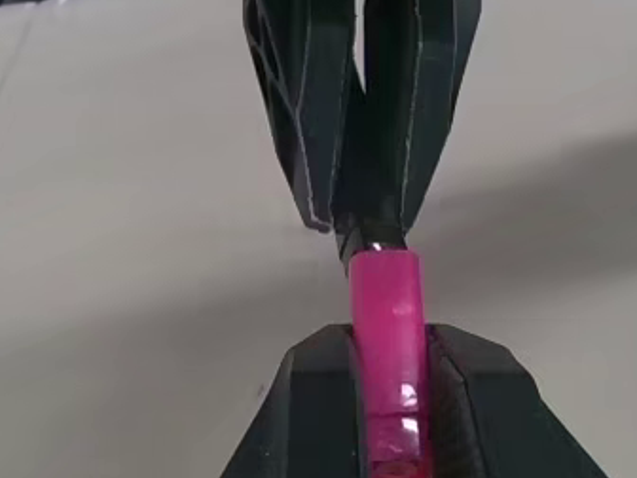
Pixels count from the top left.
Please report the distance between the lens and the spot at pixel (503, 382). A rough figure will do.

Roughly 3in from the viewpoint.

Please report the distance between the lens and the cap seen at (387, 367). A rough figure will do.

Roughly 4in from the viewpoint.

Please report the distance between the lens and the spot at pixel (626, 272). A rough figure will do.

Roughly 10in from the viewpoint.

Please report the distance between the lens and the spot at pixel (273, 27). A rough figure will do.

Roughly 4in from the viewpoint.

